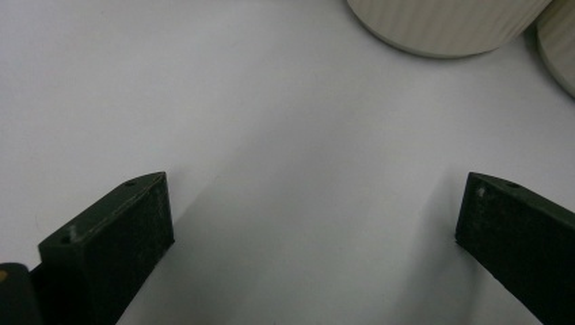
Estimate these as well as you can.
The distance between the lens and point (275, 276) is 9.2 cm.
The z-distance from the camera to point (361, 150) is 11.0 cm.
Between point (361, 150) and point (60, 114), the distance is 12.0 cm.
